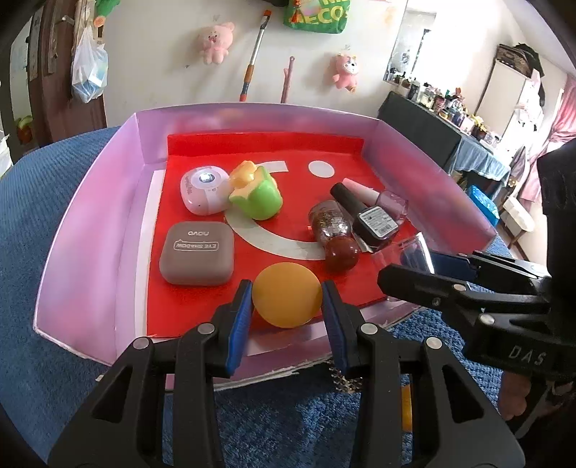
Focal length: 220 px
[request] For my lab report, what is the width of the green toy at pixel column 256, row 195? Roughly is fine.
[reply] About 48 mm.
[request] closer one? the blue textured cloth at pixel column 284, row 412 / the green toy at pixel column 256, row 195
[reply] The blue textured cloth, it seems.
